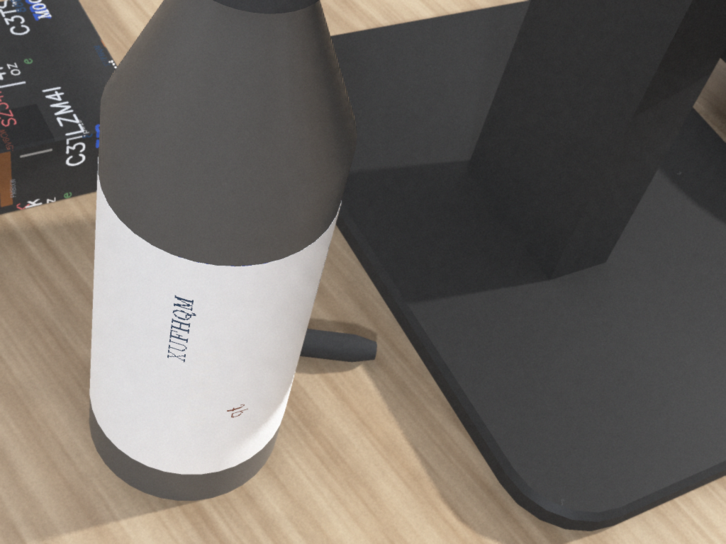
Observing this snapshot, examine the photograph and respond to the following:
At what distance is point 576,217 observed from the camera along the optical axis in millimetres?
367

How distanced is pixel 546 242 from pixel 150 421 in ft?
0.512

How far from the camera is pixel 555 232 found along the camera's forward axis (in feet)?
1.243

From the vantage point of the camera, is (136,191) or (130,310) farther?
(130,310)

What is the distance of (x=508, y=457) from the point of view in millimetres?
340

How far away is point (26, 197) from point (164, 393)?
0.122 meters

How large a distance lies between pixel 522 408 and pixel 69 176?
16.4 cm

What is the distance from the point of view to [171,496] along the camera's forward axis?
31.9cm

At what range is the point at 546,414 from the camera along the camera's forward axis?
1.157 ft

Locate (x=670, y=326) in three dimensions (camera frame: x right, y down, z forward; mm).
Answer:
(104, 18, 387)

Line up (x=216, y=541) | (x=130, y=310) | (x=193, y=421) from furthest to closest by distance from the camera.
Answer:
(x=216, y=541) > (x=193, y=421) > (x=130, y=310)

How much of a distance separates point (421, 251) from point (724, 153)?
146 mm

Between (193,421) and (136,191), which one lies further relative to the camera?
(193,421)

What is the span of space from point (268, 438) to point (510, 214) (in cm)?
13.0

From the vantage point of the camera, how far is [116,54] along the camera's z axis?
433mm

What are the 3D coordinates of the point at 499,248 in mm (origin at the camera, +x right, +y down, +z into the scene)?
(47, -8, 394)

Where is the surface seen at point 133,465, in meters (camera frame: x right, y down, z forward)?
(-0.062, 0.053, 0.312)

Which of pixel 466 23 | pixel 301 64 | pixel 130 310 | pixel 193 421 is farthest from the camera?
pixel 466 23

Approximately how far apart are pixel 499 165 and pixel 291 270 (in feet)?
0.530

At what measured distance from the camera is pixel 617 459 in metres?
0.347

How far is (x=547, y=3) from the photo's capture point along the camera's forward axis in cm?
35.3

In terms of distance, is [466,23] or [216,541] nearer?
[216,541]

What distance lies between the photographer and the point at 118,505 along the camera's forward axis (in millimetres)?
316
